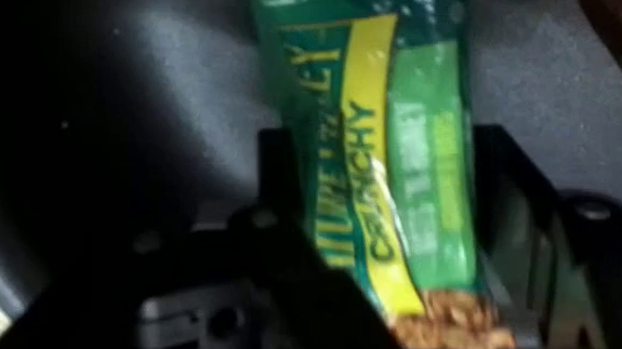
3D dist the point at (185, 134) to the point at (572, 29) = 4 inches
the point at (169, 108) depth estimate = 7 inches
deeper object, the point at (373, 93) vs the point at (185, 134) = the point at (185, 134)
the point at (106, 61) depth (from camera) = 7 inches
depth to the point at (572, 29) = 7 inches
